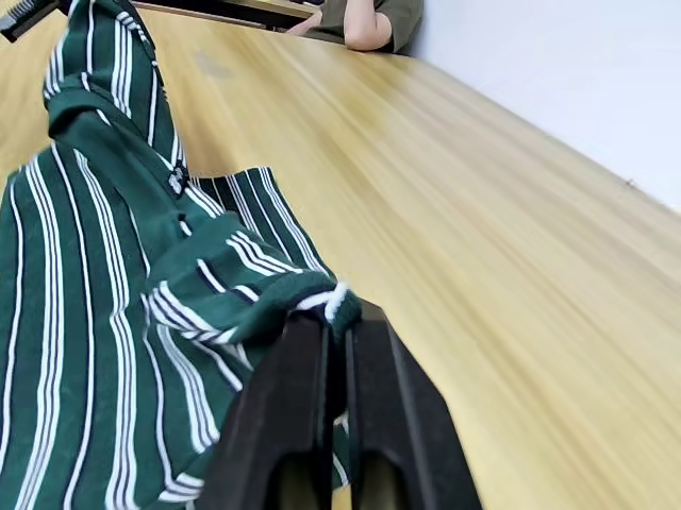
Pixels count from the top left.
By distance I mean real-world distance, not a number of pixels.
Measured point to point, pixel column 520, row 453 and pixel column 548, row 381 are 6.9 cm apart.
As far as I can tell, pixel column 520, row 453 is 20.1 cm from the camera.
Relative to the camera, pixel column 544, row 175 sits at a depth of 53.1 cm.
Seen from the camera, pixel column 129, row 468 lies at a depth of 14.8 cm.
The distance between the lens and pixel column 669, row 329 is 32.1 cm.
